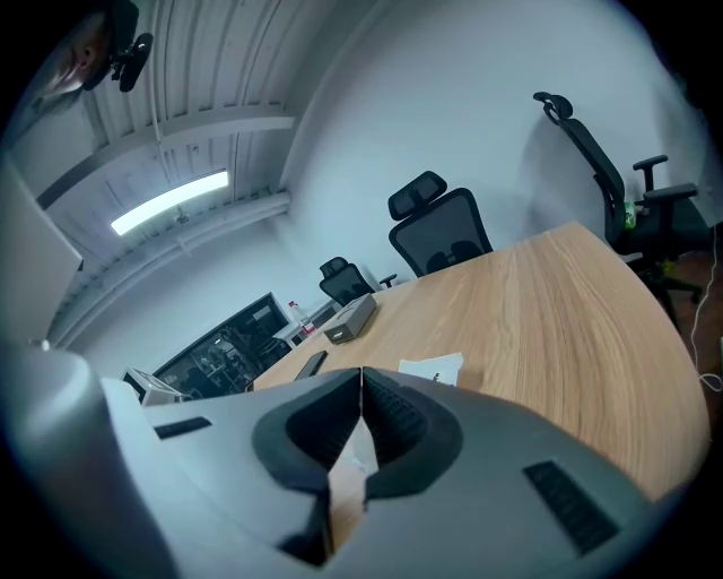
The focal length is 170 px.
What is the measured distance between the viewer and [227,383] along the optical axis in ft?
6.782

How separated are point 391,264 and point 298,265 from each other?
1.821m

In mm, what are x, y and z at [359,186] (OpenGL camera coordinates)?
(-10, 1016, -1554)

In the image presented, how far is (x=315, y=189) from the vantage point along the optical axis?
1.949 meters

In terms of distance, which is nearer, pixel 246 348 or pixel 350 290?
pixel 350 290

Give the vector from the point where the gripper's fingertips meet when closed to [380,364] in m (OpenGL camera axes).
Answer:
(0.048, -0.112, -0.241)

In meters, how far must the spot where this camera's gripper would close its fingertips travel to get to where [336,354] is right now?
0.461

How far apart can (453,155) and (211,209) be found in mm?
3304

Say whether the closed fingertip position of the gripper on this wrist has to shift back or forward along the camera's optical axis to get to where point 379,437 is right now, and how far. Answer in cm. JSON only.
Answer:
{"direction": "back", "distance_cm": 2.8}

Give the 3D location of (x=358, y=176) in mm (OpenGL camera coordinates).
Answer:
(-21, 1089, -1502)

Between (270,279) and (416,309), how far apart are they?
275.2 cm

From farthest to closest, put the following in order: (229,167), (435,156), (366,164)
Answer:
(229,167) → (366,164) → (435,156)

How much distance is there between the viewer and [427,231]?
901 millimetres

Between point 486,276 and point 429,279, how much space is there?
25.7 cm

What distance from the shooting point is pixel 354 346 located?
50.8cm

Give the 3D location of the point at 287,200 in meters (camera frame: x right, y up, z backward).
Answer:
(-1.151, 1.372, -2.394)

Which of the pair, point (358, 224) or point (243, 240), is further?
point (243, 240)

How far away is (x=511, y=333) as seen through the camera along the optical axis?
0.204 meters

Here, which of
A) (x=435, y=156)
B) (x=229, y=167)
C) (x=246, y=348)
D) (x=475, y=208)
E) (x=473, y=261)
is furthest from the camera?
(x=246, y=348)

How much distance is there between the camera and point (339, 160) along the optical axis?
1.517m

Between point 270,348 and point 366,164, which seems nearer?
point 366,164

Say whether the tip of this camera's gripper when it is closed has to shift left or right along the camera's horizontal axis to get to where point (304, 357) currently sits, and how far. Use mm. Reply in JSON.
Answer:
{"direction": "left", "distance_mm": 232}

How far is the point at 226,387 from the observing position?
2.049 metres

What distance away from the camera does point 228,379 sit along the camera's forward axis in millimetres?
2090

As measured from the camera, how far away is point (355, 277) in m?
1.963

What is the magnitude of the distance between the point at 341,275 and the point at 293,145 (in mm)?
1703

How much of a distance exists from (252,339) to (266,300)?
683 millimetres
